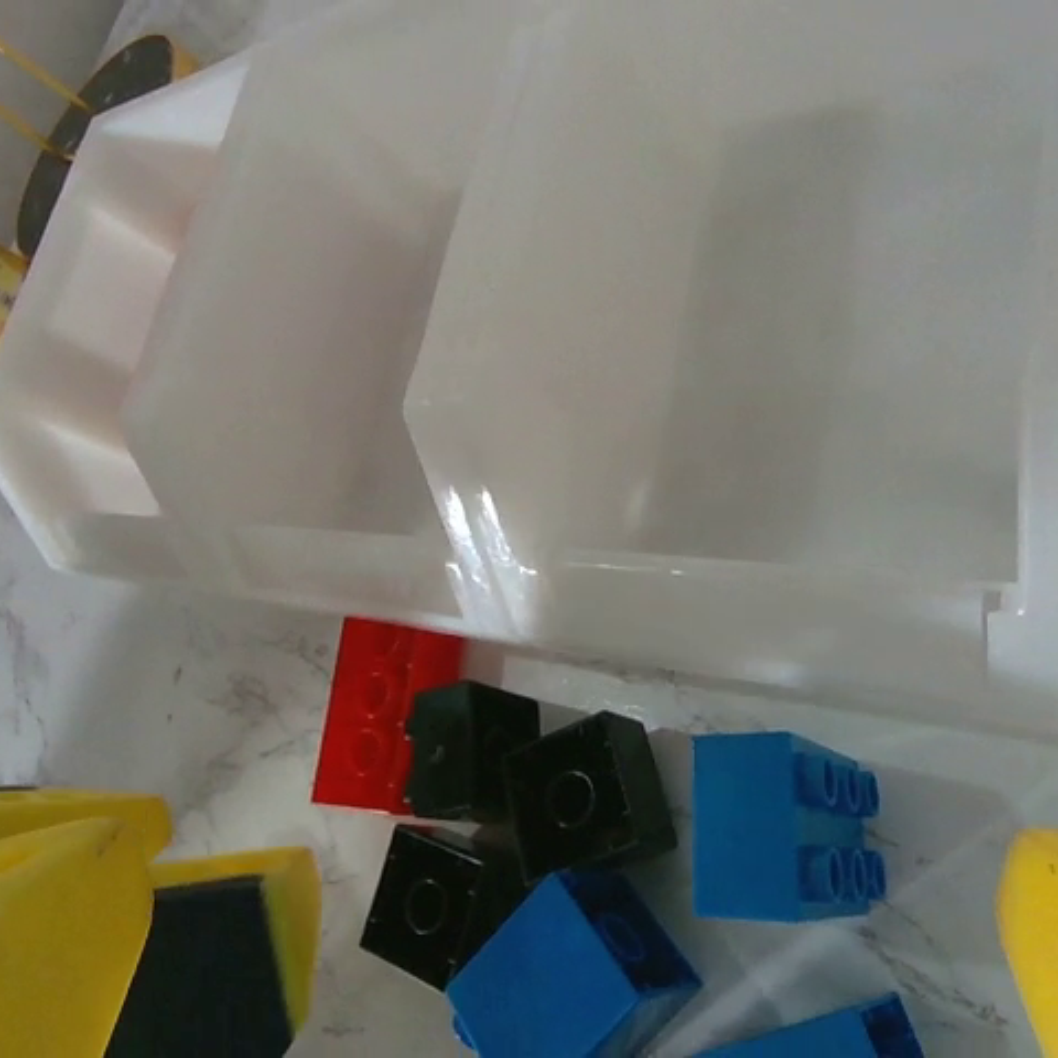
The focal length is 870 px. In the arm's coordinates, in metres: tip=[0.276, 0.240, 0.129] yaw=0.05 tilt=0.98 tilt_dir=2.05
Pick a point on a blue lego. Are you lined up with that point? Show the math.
Blue lego: at (865, 1019)
Spot straight below the gripper: (790, 893)
Offset right in the image ≈ 0.004 m
Offset up in the image ≈ -0.020 m
Image right, in the arm's axes = (cos(yaw), sin(yaw)) = (cos(0.05), sin(0.05)) = (0.999, 0.050)
Image up, in the arm's axes = (-sin(yaw), cos(yaw)) = (-0.050, 0.999)
Move = offset right · image right + offset up · image up = 0.004 · (0.999, 0.050) + (-0.020) · (-0.050, 0.999) = (0.005, -0.020) m
Target = tip + move = (0.276, 0.240) + (0.005, -0.020) = (0.281, 0.220) m
Distance to move = √(0.005² + (-0.020)²) = 0.021 m
Lined up (within 0.02 m)? 0.021 ≥ 0.02, so no
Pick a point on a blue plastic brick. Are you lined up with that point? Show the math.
Blue plastic brick: at (781, 805)
Spot straight below the gripper: (790, 893)
Offset right in the image ≈ 0.000 m
Offset up in the image ≈ 0.014 m
Image right, in the arm's axes = (cos(yaw), sin(yaw)) = (cos(0.05), sin(0.05)) = (0.999, 0.050)
Image up, in the arm's axes = (-sin(yaw), cos(yaw)) = (-0.050, 0.999)
Move = offset right · image right + offset up · image up = 0.000 · (0.999, 0.050) + 0.014 · (-0.050, 0.999) = (-0.001, 0.014) m
Target = tip + move = (0.276, 0.240) + (-0.001, 0.014) = (0.275, 0.254) m
Distance to move = √((-0.001)² + 0.014²) = 0.014 m
Lined up (within 0.02 m)? 0.014 < 0.02, so yes
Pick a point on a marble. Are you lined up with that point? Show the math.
Marble: at (184, 695)
Spot straight below the gripper: (790, 893)
Offset right in the image ≈ -0.244 m
Offset up in the image ≈ 0.075 m
Image right, in the arm's axes = (cos(yaw), sin(yaw)) = (cos(0.05), sin(0.05)) = (0.999, 0.050)
Image up, in the arm's axes = (-sin(yaw), cos(yaw)) = (-0.050, 0.999)
Move = offset right · image right + offset up · image up = -0.244 · (0.999, 0.050) + 0.075 · (-0.050, 0.999) = (-0.248, 0.063) m
Target = tip + move = (0.276, 0.240) + (-0.248, 0.063) = (0.028, 0.303) m
Distance to move = √((-0.248)² + 0.063²) = 0.256 m
Lined up (within 0.02 m)? 0.256 ≥ 0.02, so no
